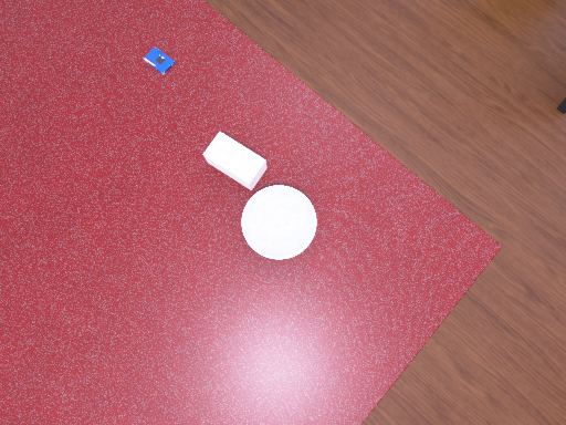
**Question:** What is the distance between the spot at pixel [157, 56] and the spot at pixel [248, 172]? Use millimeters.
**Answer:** 304 millimetres

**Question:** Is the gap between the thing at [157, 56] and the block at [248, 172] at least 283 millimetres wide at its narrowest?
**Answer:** no

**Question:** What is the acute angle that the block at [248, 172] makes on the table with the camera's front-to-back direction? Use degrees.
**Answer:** 57 deg

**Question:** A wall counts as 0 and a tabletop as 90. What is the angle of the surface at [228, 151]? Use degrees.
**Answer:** 90 deg

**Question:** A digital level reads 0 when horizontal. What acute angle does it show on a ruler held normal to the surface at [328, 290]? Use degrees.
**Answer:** 90 deg

